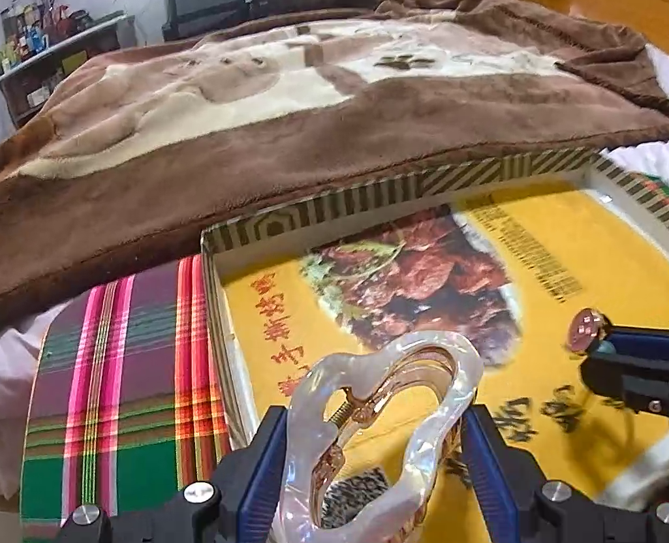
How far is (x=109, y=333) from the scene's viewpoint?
233 millimetres

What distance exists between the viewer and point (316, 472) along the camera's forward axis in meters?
0.100

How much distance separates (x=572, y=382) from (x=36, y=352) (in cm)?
39.9

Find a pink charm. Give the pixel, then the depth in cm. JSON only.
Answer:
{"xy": [588, 328], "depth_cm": 14.1}

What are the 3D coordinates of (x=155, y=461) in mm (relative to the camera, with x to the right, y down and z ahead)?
(-92, 90, 169)

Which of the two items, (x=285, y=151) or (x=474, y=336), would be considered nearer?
(x=474, y=336)

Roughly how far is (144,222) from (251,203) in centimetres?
11.4

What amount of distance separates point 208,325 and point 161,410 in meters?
0.057

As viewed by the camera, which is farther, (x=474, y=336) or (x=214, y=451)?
(x=474, y=336)

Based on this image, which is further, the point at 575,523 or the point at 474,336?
the point at 474,336

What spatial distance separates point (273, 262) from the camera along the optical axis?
0.260 m

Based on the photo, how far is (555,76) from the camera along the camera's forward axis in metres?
0.757

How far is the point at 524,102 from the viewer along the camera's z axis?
2.057 ft

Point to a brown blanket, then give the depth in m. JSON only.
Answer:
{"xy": [254, 115], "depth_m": 0.576}

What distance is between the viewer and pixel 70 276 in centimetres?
31.6

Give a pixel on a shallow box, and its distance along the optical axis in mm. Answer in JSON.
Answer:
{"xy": [280, 229], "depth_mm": 256}

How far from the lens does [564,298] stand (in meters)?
0.212

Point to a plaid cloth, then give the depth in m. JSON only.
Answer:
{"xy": [123, 408], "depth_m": 0.192}

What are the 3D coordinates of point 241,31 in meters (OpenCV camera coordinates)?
(-0.368, -0.897, 1.280)

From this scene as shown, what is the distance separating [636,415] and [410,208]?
19.9 centimetres

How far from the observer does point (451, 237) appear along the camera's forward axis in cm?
26.2
